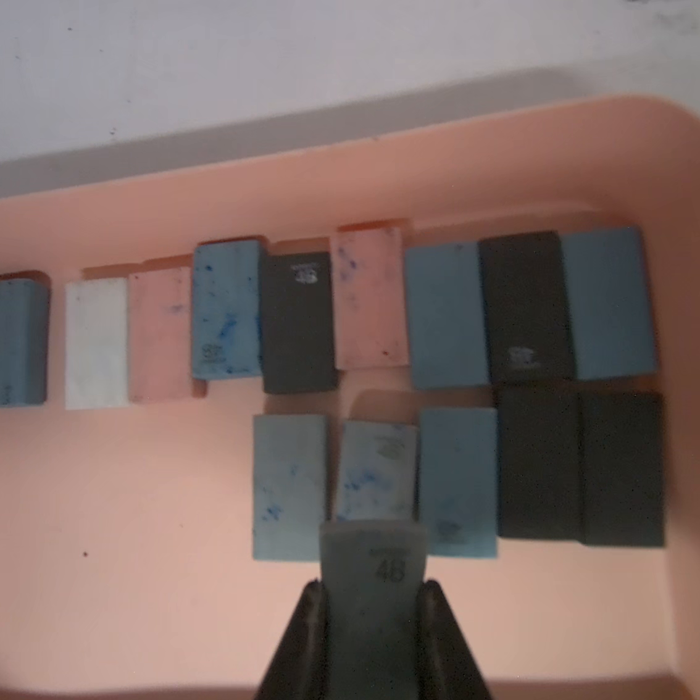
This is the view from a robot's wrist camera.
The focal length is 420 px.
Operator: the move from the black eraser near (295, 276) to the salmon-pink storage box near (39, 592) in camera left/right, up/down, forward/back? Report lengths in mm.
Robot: 100 millimeters left, 109 millimeters down, 15 millimeters forward
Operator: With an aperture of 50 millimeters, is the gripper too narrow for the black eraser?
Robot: no
